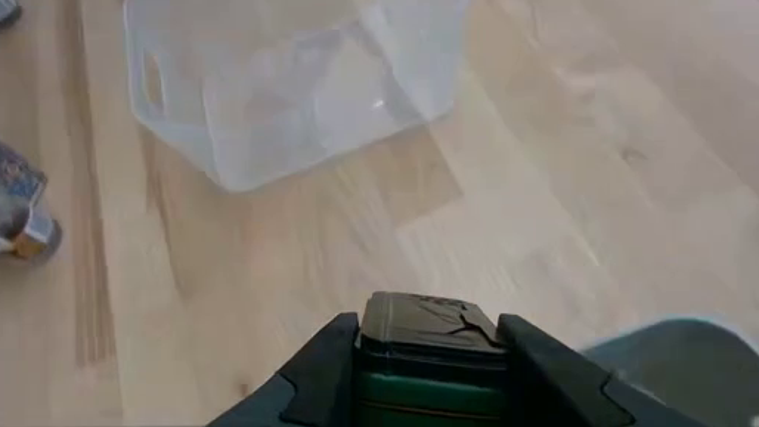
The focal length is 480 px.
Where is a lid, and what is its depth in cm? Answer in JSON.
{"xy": [427, 336], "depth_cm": 8.9}
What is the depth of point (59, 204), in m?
0.35
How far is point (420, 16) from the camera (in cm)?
36.9
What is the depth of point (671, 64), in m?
0.31
